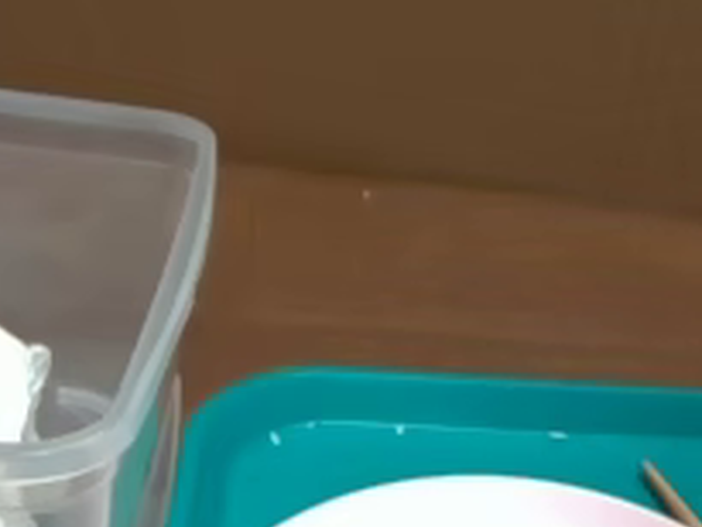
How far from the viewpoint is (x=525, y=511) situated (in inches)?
13.62

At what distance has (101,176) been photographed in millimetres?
377

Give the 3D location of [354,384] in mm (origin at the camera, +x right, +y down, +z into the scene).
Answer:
(3, 44, 410)

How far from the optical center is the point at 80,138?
0.37m

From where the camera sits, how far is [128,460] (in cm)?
23.6

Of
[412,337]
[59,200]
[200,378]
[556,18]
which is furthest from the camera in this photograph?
[556,18]

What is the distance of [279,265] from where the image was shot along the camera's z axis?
1.705 feet

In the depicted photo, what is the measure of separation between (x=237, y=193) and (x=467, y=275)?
0.416 ft

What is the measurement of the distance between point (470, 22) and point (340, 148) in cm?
9.7

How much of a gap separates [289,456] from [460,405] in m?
0.07

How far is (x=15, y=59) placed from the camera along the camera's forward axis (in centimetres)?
60.6

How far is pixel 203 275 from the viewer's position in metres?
0.50

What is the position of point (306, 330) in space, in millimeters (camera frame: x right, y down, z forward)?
(-16, 28, 473)

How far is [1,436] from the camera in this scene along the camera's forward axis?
333mm

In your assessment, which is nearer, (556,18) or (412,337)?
(412,337)

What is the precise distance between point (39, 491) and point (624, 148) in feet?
1.49

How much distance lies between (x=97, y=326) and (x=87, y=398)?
25mm

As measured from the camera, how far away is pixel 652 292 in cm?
53.2

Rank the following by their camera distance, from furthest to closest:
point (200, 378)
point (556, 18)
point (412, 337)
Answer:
point (556, 18)
point (412, 337)
point (200, 378)

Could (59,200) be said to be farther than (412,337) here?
No

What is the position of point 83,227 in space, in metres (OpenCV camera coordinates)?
(-0.083, -0.011, 0.388)

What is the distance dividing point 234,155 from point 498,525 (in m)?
0.32
